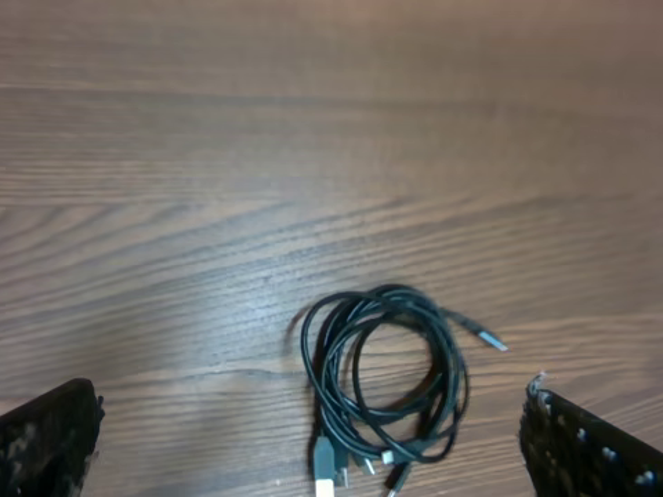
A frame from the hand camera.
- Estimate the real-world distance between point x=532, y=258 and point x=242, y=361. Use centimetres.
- about 27.8 centimetres
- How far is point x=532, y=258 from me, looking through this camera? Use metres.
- about 0.419 metres
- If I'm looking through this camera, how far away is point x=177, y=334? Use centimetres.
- about 31.0 centimetres
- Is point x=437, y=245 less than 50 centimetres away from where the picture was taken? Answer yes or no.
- yes
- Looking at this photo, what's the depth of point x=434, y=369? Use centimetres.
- about 36.4 centimetres
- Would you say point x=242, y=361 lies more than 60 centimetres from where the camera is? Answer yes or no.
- no
